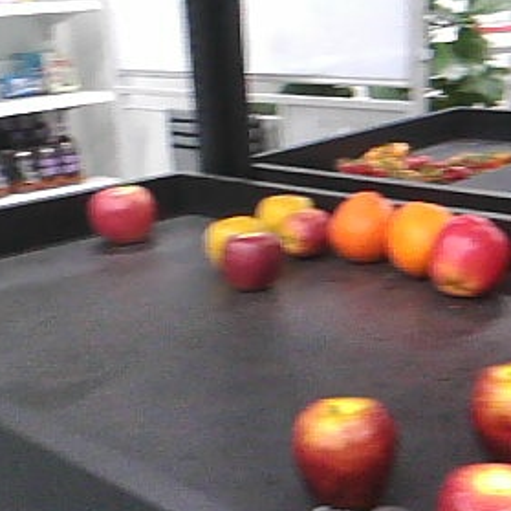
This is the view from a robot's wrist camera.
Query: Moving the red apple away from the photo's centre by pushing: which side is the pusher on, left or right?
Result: left
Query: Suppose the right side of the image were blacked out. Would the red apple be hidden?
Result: yes
